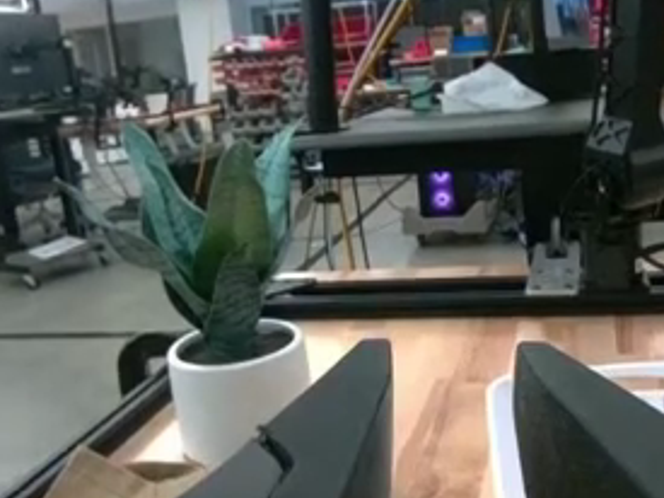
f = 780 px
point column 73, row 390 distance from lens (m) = 2.64
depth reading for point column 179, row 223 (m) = 0.55
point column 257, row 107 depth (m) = 4.48
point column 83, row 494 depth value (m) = 0.45
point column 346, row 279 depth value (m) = 0.88
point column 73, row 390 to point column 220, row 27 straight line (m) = 2.82
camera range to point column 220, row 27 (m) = 4.80
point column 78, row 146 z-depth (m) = 4.06
